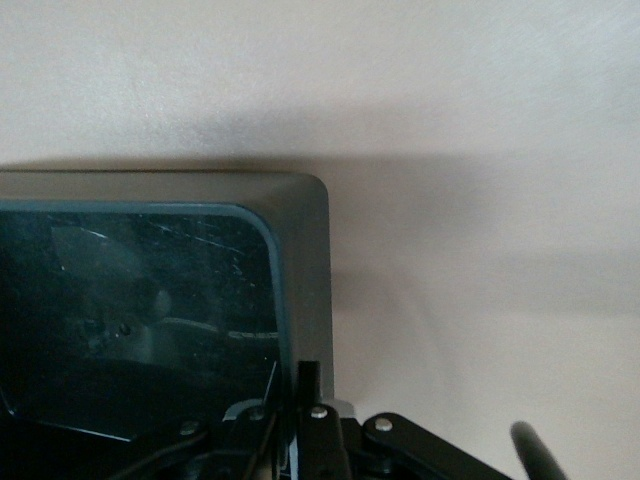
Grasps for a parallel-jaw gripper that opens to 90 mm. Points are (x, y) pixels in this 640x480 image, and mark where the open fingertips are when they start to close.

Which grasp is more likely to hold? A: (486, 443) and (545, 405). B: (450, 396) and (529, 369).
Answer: A

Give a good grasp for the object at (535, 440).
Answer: [[502, 445], [542, 413]]

